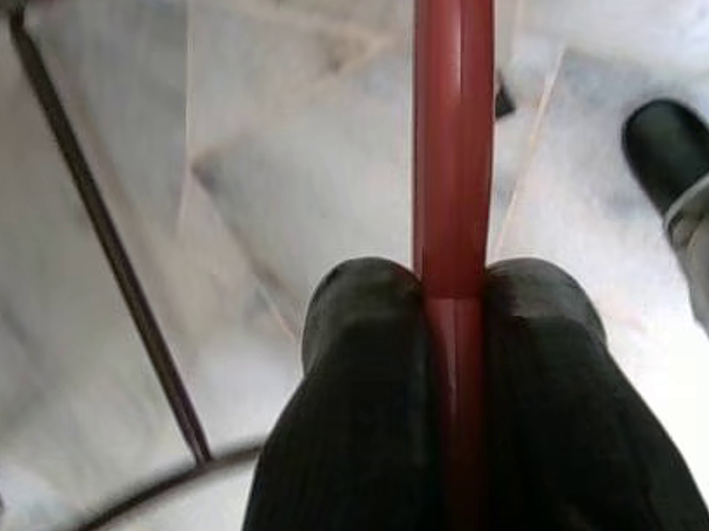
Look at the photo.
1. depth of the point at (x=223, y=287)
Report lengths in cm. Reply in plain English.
It's about 72.4 cm away.
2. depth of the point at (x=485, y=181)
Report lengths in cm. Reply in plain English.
It's about 8.9 cm away.
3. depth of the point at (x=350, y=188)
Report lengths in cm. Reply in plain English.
It's about 65.4 cm away.
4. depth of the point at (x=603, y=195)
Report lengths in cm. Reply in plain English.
It's about 58.7 cm away.
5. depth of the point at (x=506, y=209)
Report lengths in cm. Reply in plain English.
It's about 61.4 cm away.
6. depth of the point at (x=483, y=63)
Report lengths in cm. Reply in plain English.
It's about 8.7 cm away.
